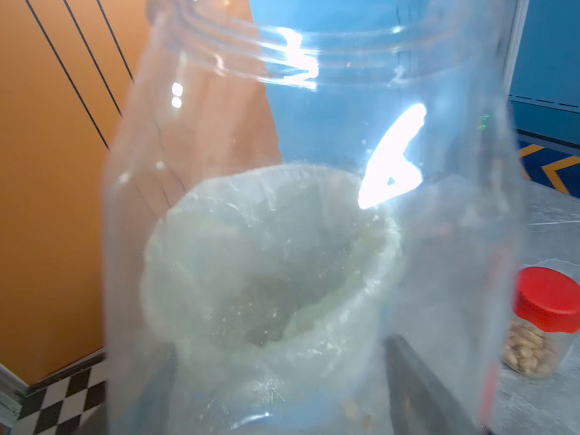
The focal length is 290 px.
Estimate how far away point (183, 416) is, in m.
0.09
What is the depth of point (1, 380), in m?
0.51
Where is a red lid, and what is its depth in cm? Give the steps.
Location: (551, 299)
Edge pixels: (546, 331), (556, 271)
Size in the image = √((556 − 546)² + (331 − 271)²) = 61 px
Physical size ≈ 6.9 cm
Depth = focal length × physical size / size in the image = 290 × 6.9 / 61 = 32.8 cm
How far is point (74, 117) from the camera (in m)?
0.41
